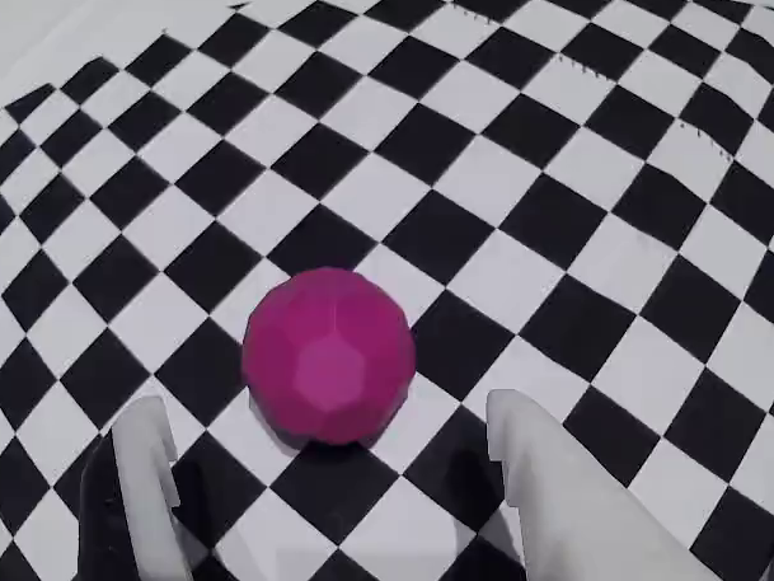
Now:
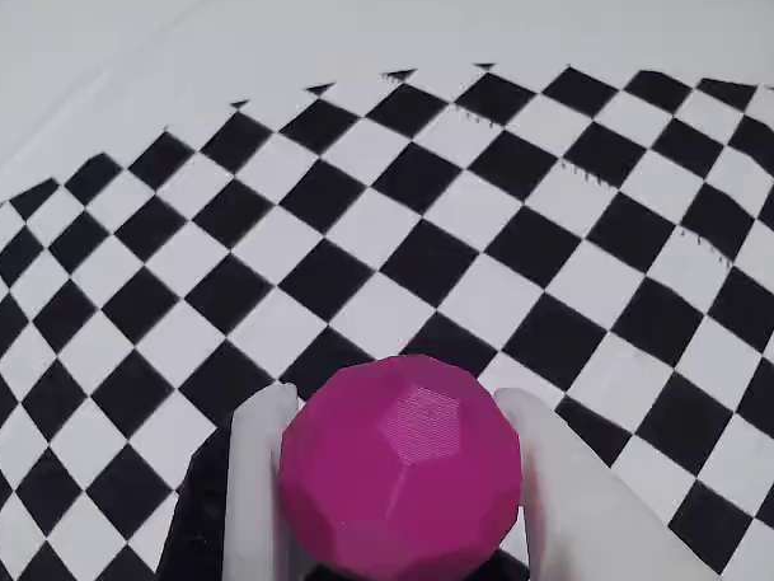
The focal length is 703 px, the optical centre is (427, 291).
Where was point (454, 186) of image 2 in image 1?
[451, 74]
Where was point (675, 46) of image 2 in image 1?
out of view
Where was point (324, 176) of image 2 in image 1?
[321, 66]
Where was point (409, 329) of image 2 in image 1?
[403, 206]
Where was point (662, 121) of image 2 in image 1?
[659, 26]
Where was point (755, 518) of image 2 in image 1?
[768, 413]
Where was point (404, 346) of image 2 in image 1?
[398, 222]
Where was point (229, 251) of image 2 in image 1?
[222, 137]
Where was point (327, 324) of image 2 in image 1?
[318, 202]
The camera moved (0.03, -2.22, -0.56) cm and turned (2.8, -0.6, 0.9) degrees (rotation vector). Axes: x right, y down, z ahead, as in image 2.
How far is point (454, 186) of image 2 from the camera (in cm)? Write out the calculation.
In image 1: (451, 74)
Lens distortion: too large to triangulate
Depth: about 20.0 cm
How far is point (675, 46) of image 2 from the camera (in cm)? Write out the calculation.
In image 1: out of view, so can't triangulate
Depth: about 22.9 cm
